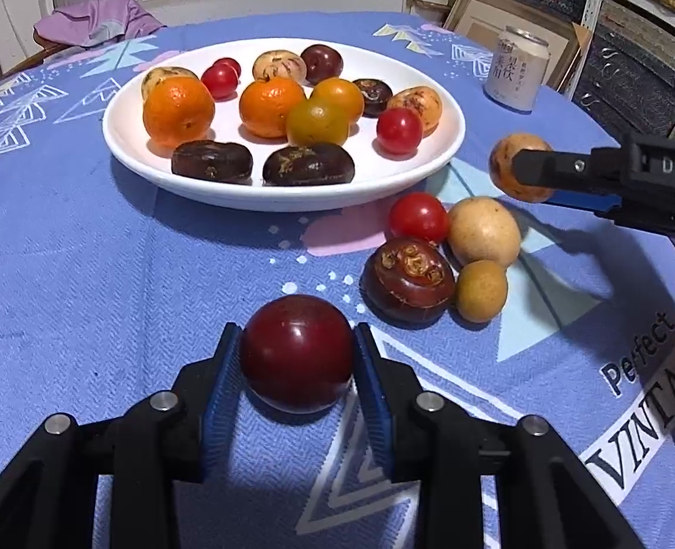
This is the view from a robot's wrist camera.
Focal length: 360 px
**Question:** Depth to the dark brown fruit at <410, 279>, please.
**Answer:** Approximately 15.1 centimetres.

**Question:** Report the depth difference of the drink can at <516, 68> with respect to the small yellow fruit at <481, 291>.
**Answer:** Around 15.7 centimetres, I think.

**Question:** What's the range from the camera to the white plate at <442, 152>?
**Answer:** Maybe 19.1 centimetres.

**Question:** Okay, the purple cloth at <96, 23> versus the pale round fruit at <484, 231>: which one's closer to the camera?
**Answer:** The pale round fruit sits closer.

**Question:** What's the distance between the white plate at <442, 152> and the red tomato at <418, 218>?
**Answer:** Estimated: 5.0 centimetres.

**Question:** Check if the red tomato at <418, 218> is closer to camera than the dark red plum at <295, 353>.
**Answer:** No.

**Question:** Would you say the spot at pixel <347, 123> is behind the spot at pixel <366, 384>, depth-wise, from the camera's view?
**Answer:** Yes.

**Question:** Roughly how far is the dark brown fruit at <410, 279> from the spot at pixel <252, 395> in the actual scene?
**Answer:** My estimate is 7.9 centimetres.

